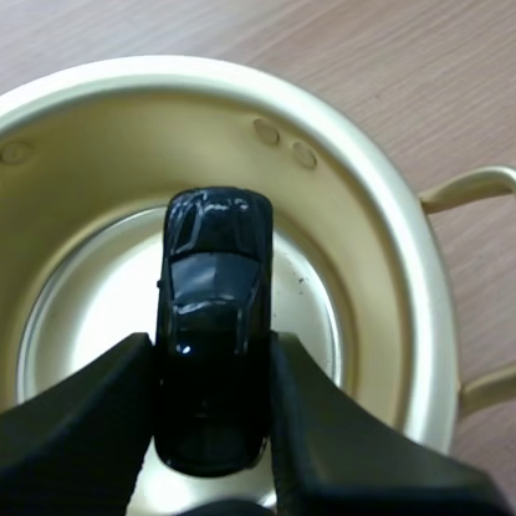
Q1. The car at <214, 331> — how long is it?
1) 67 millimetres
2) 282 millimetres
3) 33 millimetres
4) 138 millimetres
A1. 1

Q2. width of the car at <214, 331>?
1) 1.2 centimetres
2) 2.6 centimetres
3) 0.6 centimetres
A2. 2

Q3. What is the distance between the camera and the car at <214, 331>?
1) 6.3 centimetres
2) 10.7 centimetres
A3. 2

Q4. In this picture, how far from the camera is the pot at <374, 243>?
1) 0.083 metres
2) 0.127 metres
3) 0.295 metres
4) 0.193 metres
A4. 2

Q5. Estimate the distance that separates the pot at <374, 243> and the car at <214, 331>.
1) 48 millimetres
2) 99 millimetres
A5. 1

